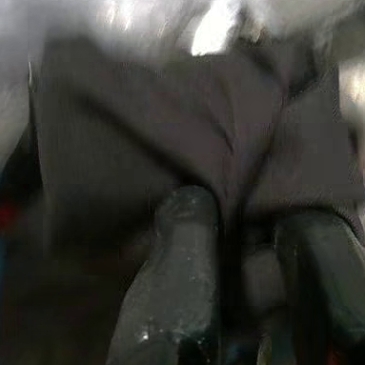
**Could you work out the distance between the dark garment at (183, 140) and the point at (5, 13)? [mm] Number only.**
113

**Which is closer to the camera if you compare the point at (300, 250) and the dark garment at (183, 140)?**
point at (300, 250)

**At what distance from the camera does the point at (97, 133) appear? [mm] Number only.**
105

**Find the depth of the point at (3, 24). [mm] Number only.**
162

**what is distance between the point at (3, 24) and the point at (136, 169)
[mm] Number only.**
109

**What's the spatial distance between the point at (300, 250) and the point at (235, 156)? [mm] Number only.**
33

